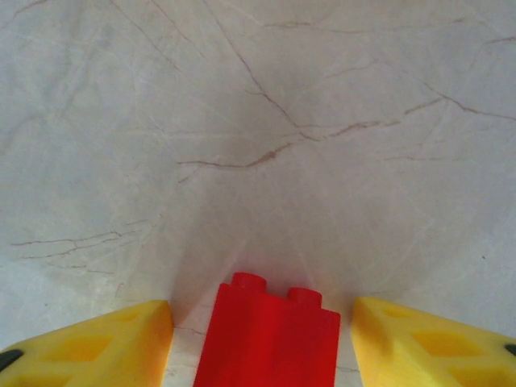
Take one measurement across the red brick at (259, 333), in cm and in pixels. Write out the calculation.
True span ≈ 3.2 cm
Edges: (208, 328), (338, 342)
Span in pixels = sqrt((338 - 208)^2 + (342 - 328)^2) = 131 px
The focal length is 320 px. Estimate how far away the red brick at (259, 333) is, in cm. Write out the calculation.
Depth = focal length * true span / span in pixels = 320 * 3.2 / 131 = 7.8 cm
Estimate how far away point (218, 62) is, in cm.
7.6
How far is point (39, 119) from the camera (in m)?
0.08
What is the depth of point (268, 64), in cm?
7.6
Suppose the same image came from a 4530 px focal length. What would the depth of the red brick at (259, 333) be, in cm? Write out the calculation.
Depth = focal length * true span / span in pixels = 4530 * 3.2 / 131 = 110.7 cm
